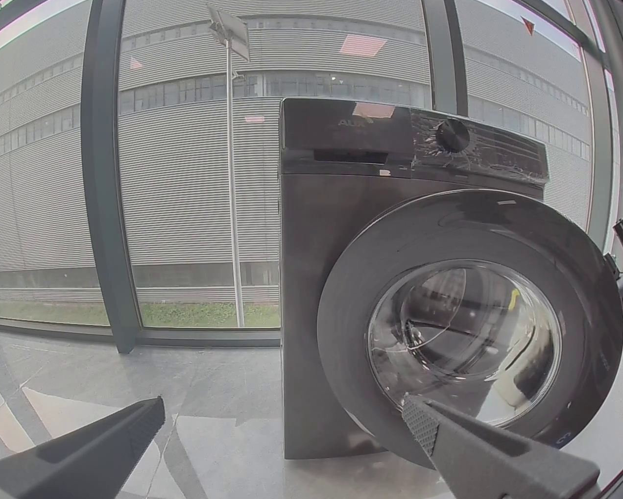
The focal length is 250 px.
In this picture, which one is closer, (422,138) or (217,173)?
(422,138)

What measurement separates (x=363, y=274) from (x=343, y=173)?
160mm

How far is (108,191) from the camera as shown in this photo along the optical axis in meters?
0.84

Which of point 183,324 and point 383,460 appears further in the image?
point 183,324

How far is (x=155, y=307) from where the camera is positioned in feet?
3.46

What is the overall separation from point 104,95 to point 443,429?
130.6cm

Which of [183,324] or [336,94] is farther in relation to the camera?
[183,324]

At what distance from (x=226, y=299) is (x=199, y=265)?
196mm

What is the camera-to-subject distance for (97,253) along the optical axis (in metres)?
0.82

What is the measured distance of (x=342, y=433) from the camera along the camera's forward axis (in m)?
0.53

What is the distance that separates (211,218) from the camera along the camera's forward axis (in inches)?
39.65

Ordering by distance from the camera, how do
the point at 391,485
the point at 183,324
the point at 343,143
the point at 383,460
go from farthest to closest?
1. the point at 183,324
2. the point at 383,460
3. the point at 391,485
4. the point at 343,143

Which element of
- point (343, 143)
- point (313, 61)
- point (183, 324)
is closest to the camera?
point (343, 143)

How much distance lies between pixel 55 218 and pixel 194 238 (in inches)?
30.14

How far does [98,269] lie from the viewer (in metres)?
0.83

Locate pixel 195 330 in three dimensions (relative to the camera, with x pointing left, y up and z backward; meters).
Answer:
(0.552, -0.385, -1.095)

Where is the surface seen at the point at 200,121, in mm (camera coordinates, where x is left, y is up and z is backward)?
(431, 525, -914)

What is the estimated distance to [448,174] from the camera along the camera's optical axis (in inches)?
16.28

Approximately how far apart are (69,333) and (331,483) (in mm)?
1428

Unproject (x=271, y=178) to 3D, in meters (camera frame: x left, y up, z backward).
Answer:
(0.156, 0.288, -1.003)

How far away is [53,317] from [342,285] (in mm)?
1633

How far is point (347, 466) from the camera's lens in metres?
0.54

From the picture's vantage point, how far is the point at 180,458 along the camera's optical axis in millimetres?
503
